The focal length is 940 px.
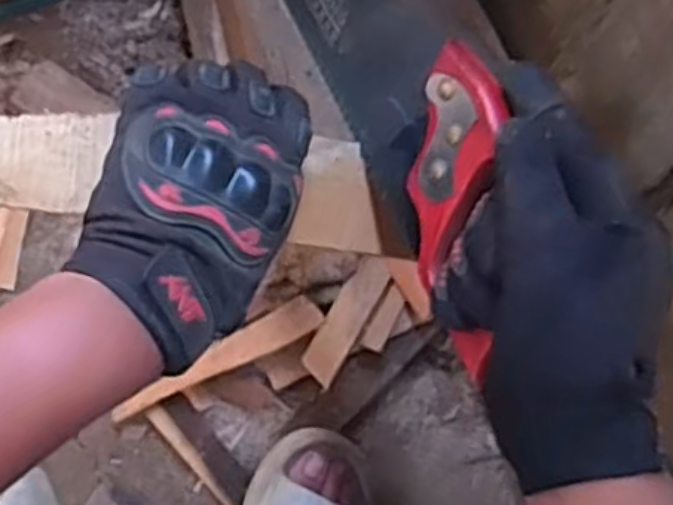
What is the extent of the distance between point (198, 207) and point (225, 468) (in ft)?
1.692

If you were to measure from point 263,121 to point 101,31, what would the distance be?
0.641 metres

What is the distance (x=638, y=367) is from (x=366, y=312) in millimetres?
499

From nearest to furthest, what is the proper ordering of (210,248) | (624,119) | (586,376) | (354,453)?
(586,376) < (210,248) < (624,119) < (354,453)

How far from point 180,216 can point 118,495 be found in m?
0.525

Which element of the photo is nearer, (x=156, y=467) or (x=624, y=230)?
(x=624, y=230)

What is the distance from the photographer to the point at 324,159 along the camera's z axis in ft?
1.680

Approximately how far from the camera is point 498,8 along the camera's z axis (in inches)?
38.20

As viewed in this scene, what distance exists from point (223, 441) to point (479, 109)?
546 millimetres

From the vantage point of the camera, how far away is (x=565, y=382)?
381 mm

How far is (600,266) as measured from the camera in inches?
15.12

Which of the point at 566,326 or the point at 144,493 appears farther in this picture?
the point at 144,493

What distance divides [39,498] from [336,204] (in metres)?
0.490

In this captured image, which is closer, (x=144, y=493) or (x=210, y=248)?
(x=210, y=248)

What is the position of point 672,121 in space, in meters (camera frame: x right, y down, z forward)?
(0.240, -0.094, 0.679)

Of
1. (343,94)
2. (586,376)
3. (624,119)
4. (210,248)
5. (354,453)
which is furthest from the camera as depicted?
(354,453)

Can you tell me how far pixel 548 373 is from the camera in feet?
1.263

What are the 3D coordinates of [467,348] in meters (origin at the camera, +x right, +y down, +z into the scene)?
(0.061, 0.044, 0.438)

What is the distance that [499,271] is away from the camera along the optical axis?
398 mm

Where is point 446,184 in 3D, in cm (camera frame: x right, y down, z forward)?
(5.3, -3.3, 45.6)

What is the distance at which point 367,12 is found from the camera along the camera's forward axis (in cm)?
54.2

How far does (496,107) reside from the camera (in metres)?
0.440

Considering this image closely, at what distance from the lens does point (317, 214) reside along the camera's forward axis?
51.4 centimetres
